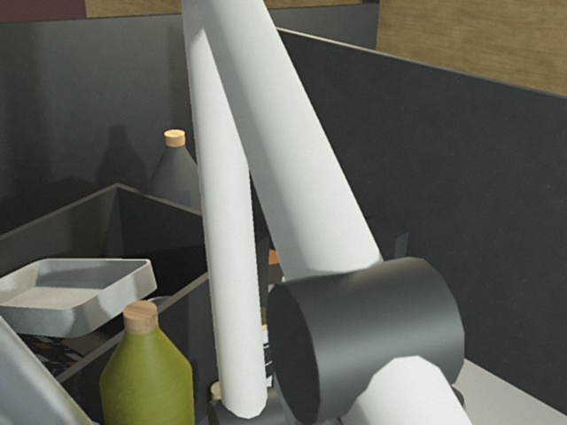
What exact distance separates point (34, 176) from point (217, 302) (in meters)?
0.821

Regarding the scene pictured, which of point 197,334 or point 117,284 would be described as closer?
point 117,284

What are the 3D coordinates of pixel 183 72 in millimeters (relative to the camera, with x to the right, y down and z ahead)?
(-204, -287, 1304)

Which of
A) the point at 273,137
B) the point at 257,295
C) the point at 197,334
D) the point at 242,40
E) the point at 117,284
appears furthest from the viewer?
the point at 197,334

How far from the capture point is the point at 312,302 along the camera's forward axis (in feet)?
0.804

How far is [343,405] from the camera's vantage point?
24.5 centimetres

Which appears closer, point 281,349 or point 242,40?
point 281,349

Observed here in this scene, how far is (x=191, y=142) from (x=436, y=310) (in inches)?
46.04

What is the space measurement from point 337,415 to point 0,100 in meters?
1.118

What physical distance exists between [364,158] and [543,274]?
257mm

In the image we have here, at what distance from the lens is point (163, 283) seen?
3.465ft

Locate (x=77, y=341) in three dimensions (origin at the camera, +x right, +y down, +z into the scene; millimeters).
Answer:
(-329, 206, 1017)

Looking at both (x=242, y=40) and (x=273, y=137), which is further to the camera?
(x=242, y=40)

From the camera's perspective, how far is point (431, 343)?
0.822ft

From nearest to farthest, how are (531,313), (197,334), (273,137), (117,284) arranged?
(273,137) < (531,313) < (117,284) < (197,334)

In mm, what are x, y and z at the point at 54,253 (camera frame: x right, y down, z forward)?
(-343, 62, 954)

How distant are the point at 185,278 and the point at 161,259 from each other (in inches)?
2.07

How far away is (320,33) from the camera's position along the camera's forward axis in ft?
4.576

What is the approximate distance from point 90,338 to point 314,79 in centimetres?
55.0

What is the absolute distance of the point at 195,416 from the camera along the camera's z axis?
0.860 meters

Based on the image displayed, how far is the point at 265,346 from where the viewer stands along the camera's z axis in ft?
2.842

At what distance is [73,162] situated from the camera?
50.72 inches

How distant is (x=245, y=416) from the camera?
0.611 m
